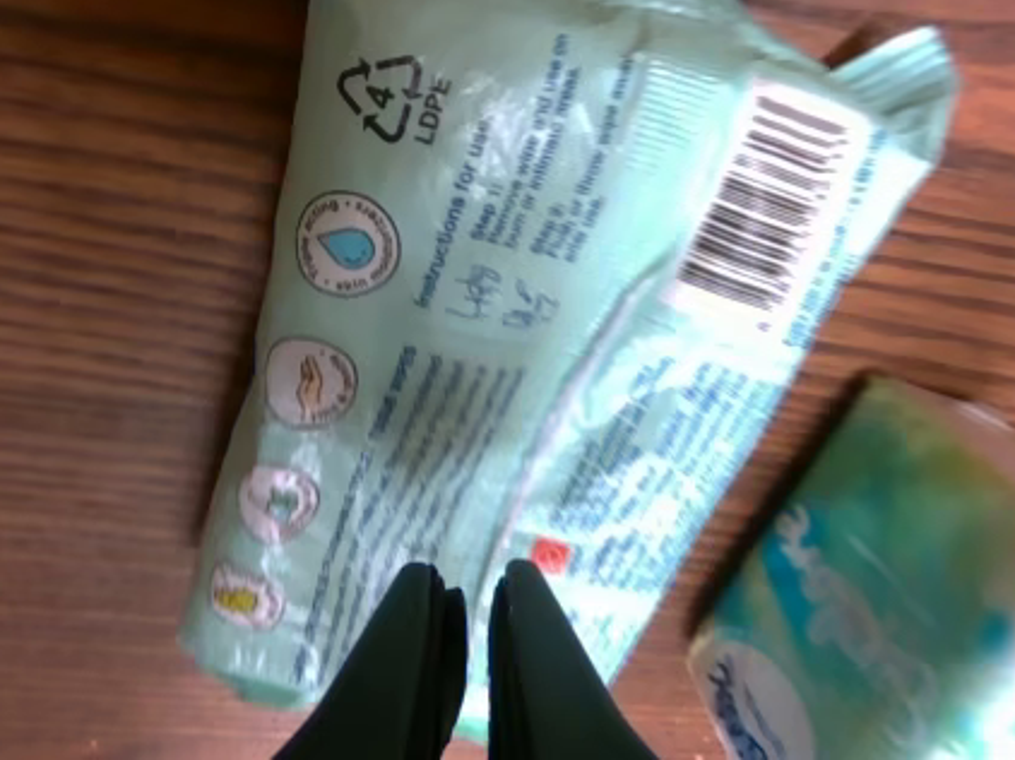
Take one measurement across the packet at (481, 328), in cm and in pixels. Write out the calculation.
True span ~ 6.8 cm
Opposite edges: (270, 284), (781, 391)
Span in pixels = sqrt((781 - 270)**2 + (391 - 284)**2) = 522 px
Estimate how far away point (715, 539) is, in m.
0.152
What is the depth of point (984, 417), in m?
0.137
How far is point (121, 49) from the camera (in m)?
0.102
